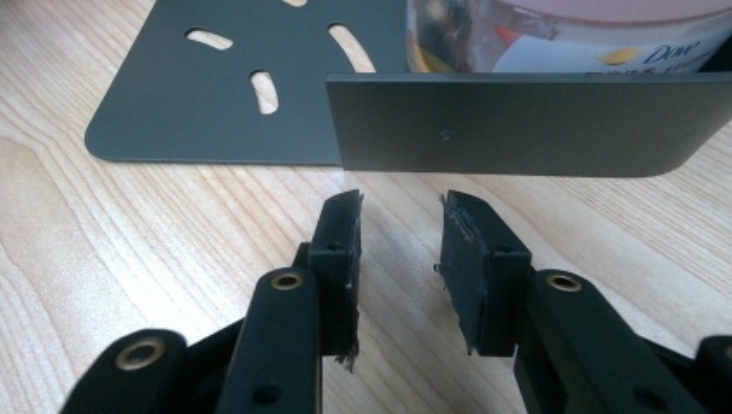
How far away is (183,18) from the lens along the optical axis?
0.175m

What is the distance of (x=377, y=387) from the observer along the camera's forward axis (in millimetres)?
97

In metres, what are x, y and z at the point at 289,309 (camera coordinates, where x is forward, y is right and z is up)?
(0.061, -0.012, -0.017)

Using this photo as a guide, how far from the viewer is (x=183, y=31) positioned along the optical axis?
0.171m

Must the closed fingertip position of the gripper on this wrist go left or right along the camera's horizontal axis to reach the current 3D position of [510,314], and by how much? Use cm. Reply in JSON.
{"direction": "right", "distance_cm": 1.8}

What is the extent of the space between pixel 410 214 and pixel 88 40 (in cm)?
17.3

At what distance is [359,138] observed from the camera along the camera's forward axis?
0.112 m

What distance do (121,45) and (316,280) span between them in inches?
6.65

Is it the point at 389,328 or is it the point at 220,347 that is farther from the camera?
the point at 389,328

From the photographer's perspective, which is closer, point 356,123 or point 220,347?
point 220,347

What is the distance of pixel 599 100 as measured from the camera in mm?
91

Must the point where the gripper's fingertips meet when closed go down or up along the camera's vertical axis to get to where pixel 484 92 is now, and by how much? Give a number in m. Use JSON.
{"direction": "up", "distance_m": 0.035}

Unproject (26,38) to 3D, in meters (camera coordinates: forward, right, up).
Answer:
(0.178, -0.161, 0.080)

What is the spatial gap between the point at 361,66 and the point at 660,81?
100mm

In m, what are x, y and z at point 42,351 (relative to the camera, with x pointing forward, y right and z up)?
(0.108, -0.093, -0.042)

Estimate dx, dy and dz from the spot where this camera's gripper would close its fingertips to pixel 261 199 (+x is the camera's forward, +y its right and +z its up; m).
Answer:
(0.014, -0.044, 0.009)

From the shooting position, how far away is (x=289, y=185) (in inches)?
5.04

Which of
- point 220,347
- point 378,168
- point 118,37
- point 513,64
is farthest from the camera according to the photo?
point 118,37

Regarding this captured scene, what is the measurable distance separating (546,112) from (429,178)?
0.135 feet

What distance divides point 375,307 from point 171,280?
6.3 cm

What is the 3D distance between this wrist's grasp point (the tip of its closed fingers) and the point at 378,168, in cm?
2.4

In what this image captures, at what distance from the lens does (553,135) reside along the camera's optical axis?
0.104 m

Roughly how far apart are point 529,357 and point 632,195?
3.17 inches

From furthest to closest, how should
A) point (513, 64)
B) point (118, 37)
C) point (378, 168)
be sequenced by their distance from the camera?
point (118, 37) > point (378, 168) > point (513, 64)

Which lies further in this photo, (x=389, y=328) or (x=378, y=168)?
(x=378, y=168)

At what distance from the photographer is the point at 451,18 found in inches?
3.87

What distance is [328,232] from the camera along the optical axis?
0.074 m
